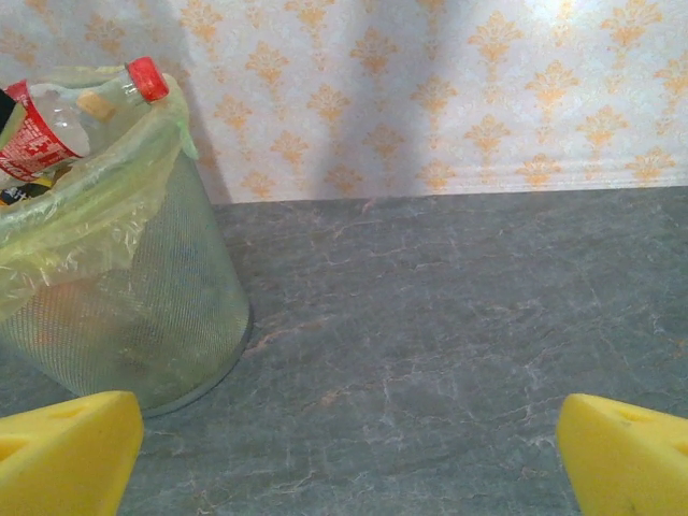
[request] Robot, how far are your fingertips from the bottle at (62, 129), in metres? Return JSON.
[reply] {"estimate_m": 0.322}
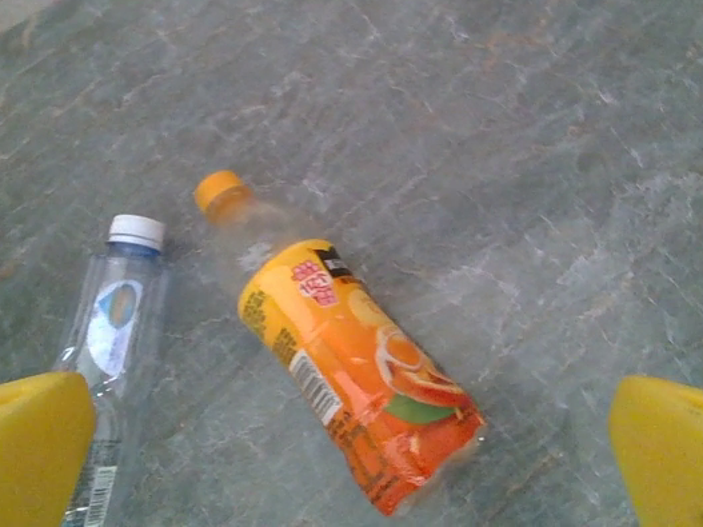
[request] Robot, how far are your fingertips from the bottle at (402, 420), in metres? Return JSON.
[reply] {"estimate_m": 0.141}
